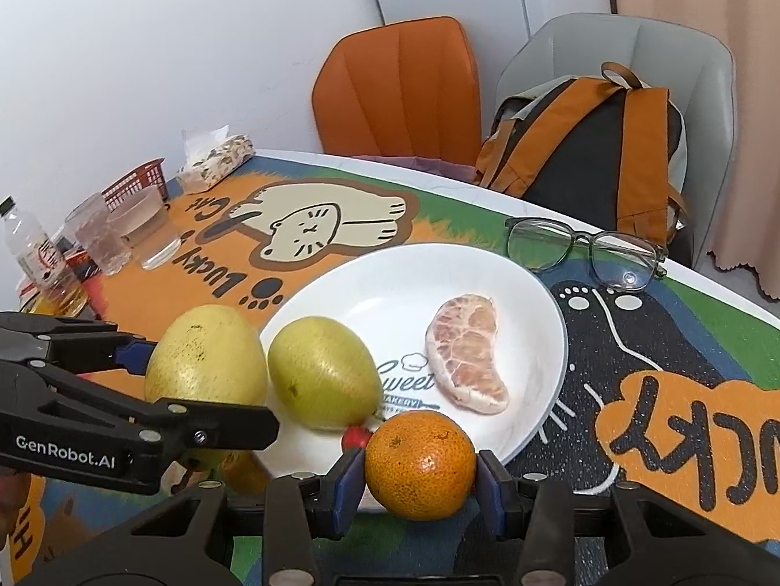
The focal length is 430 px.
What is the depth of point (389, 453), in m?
0.133
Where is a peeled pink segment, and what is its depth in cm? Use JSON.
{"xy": [462, 330], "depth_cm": 27.3}
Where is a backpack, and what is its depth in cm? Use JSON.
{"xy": [596, 151], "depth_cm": 52.3}
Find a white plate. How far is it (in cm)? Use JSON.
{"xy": [388, 294], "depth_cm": 32.0}
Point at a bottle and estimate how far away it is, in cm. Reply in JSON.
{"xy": [71, 296], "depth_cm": 50.9}
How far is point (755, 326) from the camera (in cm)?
24.8
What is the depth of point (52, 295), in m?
0.481
